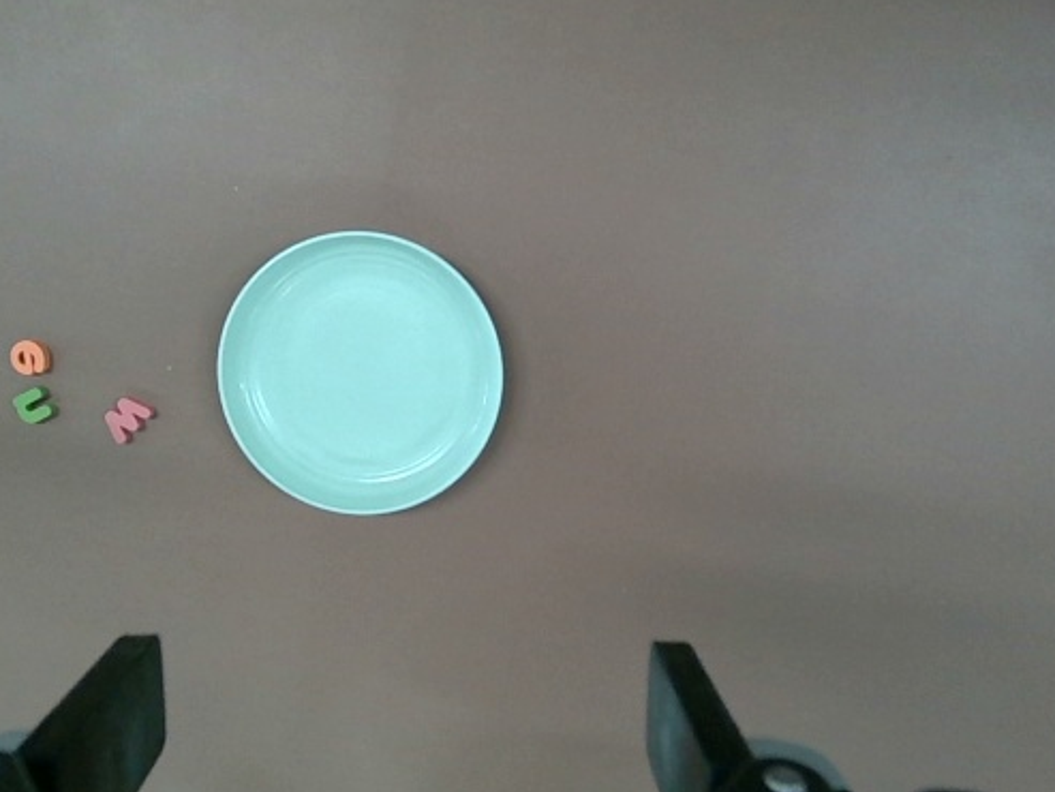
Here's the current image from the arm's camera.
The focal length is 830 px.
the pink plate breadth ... Pink plate not found.
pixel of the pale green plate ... <360, 371>
